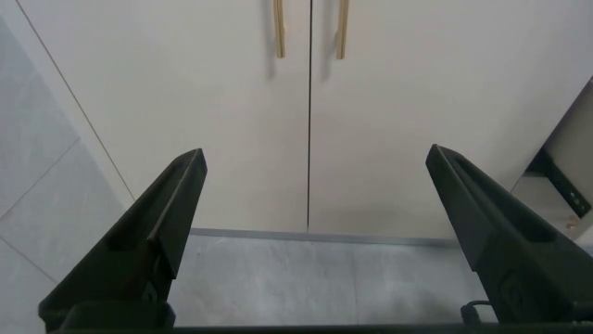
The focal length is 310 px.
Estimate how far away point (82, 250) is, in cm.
55.5
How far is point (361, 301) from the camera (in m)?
0.698
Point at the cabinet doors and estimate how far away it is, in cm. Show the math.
Pixel: (390, 121)
Endpoints: (311, 119), (560, 119)
Span in the image = 560 - 311 = 249 px
Physical span ≈ 38.7 cm
Distance from the camera = focal length * physical span / span in the image = 310 * 38.7 / 249 = 48.2 cm
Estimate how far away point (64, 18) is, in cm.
39.1
